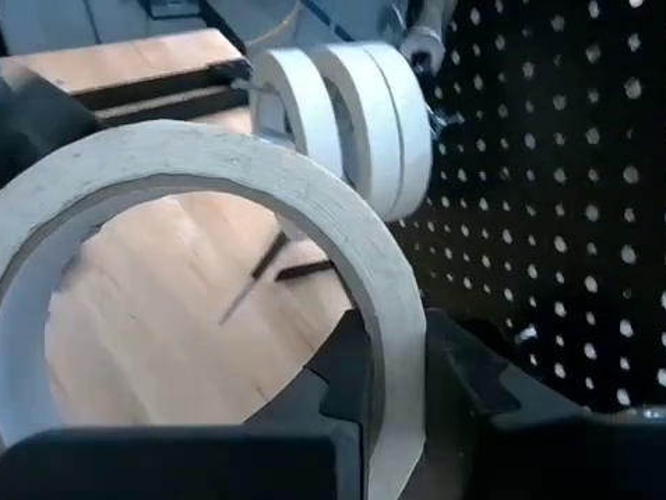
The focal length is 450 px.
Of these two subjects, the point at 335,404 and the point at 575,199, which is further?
the point at 575,199

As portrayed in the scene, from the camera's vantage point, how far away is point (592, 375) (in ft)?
0.789

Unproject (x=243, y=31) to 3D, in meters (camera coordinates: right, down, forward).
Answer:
(-0.431, -1.061, 2.207)

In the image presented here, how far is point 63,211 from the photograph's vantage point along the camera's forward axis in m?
0.092

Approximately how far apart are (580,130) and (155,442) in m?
0.237

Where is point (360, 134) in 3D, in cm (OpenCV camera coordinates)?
(1.5, -6.3, 24.6)

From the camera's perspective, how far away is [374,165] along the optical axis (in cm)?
24.4

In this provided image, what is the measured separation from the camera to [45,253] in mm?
100

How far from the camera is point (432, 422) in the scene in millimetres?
82

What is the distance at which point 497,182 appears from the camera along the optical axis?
27.0 cm

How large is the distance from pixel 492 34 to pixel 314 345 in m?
0.317

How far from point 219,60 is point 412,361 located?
70.5cm

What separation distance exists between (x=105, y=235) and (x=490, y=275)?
1.267 feet

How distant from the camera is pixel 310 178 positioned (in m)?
0.093

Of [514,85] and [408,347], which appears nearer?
[408,347]

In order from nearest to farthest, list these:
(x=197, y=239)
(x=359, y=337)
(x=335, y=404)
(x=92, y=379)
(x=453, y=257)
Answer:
(x=335, y=404) < (x=359, y=337) < (x=453, y=257) < (x=92, y=379) < (x=197, y=239)

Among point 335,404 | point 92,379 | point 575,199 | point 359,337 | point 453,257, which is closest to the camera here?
point 335,404

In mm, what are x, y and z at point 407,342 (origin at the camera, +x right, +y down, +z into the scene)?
(15, 19, 91)

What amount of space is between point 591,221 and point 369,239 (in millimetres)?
179

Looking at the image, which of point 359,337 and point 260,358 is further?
point 260,358

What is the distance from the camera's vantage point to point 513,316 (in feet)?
0.928

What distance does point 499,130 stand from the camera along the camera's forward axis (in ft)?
0.852

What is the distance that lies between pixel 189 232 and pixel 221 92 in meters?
0.237
